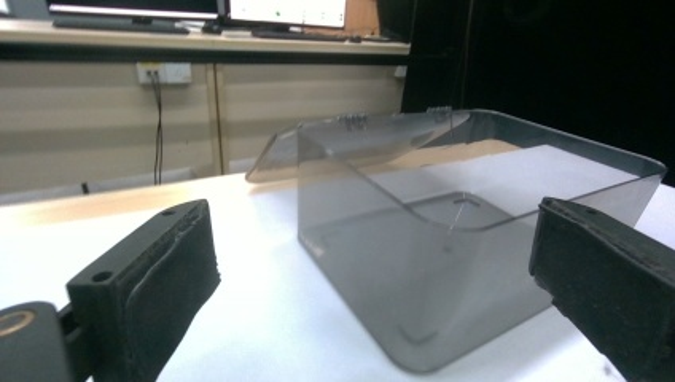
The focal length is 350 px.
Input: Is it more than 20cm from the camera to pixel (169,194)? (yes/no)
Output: yes
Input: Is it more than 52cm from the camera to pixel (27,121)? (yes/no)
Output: yes
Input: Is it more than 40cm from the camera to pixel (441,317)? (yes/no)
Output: no
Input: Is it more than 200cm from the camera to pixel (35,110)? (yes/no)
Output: no
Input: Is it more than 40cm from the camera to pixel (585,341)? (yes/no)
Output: no
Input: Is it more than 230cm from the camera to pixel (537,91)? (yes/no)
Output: no
